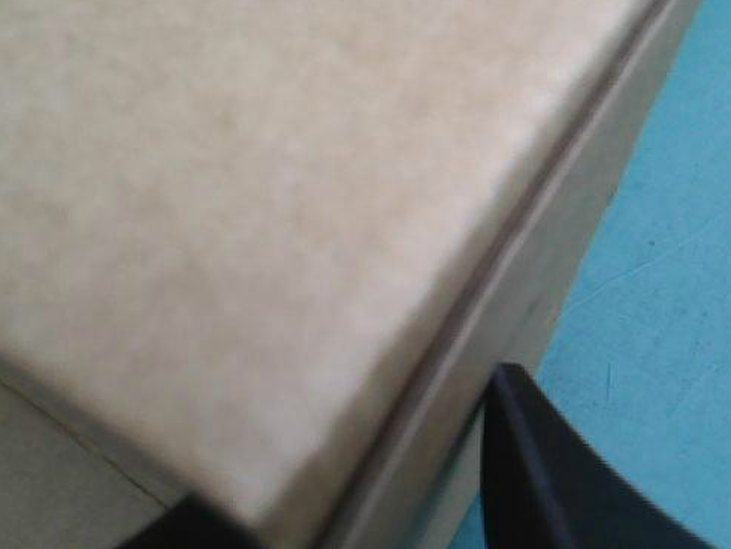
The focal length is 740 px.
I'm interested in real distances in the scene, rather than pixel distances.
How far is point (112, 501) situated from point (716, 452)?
19.6 centimetres

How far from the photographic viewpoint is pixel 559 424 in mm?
98

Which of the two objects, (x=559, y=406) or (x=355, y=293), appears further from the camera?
(x=559, y=406)

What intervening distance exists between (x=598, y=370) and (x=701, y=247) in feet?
0.207

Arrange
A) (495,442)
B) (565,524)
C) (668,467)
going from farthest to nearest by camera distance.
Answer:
(668,467), (495,442), (565,524)

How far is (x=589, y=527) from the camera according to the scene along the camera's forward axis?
7.5 cm

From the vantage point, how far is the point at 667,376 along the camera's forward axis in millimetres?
255

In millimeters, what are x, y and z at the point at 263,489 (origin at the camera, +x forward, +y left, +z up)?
(78, 10, -22)

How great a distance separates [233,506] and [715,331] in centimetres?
22.8

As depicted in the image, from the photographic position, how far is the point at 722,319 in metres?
0.261

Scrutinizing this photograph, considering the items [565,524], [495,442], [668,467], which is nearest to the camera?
[565,524]

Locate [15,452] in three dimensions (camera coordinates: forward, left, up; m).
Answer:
(0.259, 0.116, -0.059)

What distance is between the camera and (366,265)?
8.9cm

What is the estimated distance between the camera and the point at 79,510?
24.9 centimetres

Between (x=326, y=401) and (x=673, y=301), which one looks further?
(x=673, y=301)

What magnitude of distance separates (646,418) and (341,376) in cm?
19.6

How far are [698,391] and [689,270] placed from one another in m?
0.045

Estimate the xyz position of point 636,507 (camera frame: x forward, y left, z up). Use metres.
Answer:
(0.080, -0.029, -0.025)

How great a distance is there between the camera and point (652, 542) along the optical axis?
0.073 m

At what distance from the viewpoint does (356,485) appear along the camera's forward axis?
0.085 meters

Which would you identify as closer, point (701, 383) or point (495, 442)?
point (495, 442)

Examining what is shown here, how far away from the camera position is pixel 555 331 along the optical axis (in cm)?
26.5
